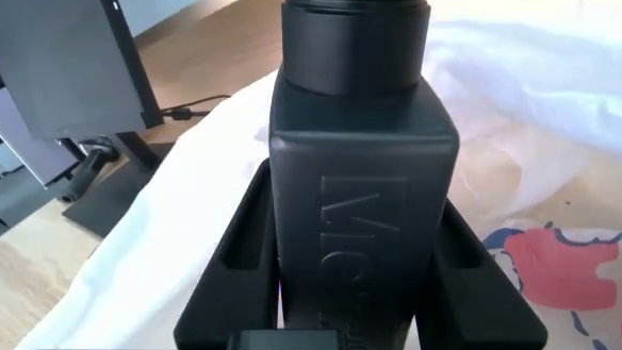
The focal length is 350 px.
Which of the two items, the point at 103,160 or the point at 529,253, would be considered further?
the point at 103,160

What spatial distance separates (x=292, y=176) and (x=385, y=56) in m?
0.03

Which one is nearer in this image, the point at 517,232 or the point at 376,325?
the point at 376,325

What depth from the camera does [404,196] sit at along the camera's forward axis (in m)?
0.07

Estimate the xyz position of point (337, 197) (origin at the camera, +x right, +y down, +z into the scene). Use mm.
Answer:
(5, 5, 69)

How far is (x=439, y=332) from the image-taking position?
77 millimetres

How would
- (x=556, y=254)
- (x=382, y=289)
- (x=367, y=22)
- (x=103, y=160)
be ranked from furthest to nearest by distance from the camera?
(x=103, y=160) > (x=556, y=254) > (x=382, y=289) > (x=367, y=22)

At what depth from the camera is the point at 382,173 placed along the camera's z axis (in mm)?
66

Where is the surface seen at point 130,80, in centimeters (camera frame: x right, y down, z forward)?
(-14.1, -7.4, 27.4)

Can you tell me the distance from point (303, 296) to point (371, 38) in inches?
2.41

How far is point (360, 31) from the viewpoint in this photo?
0.06 metres

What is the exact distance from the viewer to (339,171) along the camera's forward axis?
66mm

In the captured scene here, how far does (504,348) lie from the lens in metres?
0.07

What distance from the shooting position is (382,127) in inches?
2.54

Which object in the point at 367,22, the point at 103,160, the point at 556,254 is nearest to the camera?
the point at 367,22

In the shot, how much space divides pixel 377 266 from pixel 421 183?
24 millimetres

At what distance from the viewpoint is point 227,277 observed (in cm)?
7.7

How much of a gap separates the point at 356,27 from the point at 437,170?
1.19 inches

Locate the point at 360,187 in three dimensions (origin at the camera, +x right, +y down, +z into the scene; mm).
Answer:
(10, 3, 68)

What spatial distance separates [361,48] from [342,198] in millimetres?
29

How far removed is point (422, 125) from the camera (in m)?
0.07

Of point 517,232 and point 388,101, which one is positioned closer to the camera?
point 388,101
